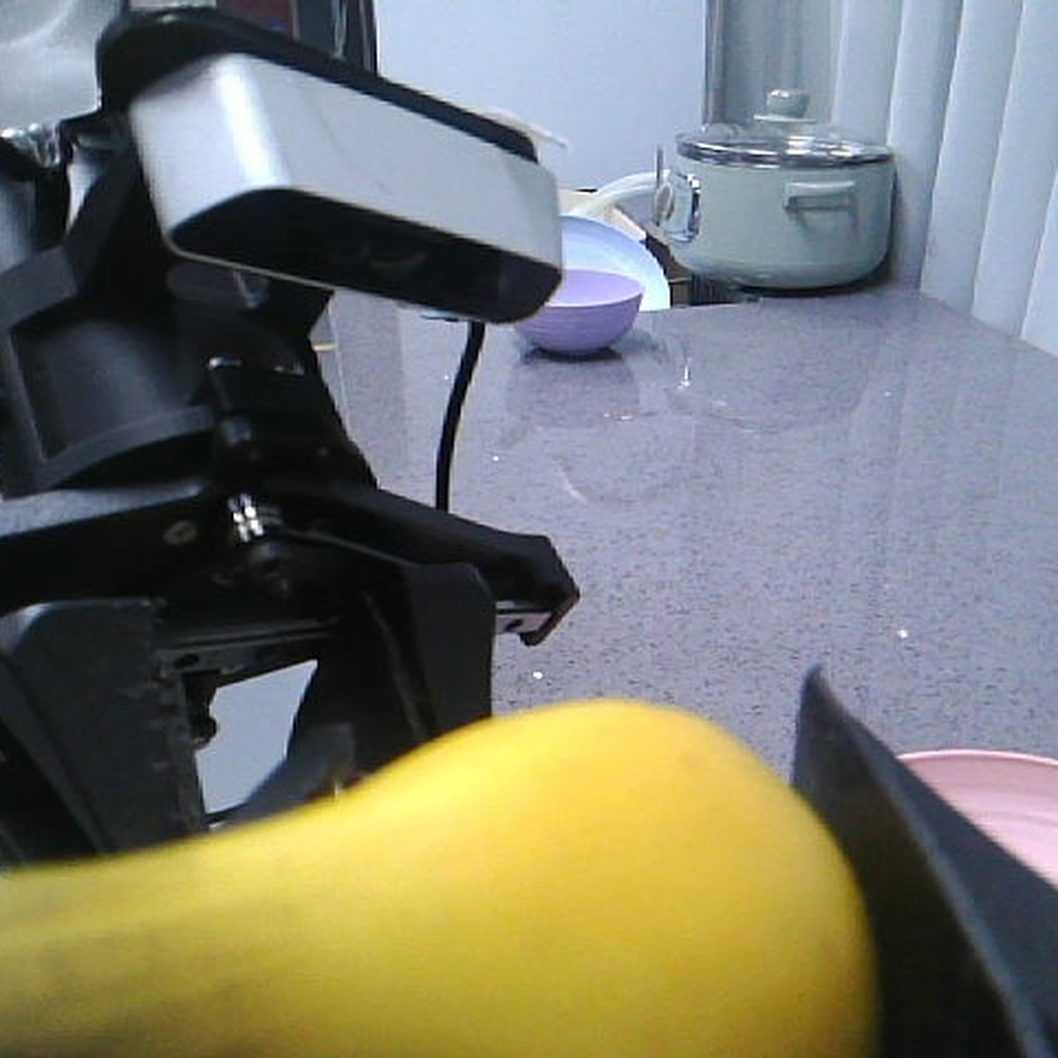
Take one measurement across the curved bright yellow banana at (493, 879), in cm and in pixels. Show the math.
Physical size ≈ 6.1 cm
Opposite edges: (7, 879), (851, 879)
Size in pixels = 851 - 7 = 844 px
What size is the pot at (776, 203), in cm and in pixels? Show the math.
Physical size ≈ 25.9 cm
Opposite edges: (660, 180), (891, 198)
Size in pixels = sqrt((891 - 660)^2 + (198 - 180)^2) = 232 px
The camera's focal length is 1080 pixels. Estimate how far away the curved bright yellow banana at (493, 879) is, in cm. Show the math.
Distance = focal length * physical size / size in pixels = 1080 * 6.1 / 844 = 7.8 cm
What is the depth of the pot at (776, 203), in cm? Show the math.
Distance = focal length * physical size / size in pixels = 1080 * 25.9 / 232 = 120.6 cm
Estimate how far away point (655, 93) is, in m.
1.65
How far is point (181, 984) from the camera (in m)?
0.07
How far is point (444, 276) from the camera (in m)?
0.18
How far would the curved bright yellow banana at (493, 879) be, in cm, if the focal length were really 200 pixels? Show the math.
Distance = focal length * physical size / size in pixels = 200 * 6.1 / 844 = 1.4 cm
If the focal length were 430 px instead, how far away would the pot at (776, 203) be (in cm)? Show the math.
Distance = focal length * physical size / size in pixels = 430 * 25.9 / 232 = 48.0 cm
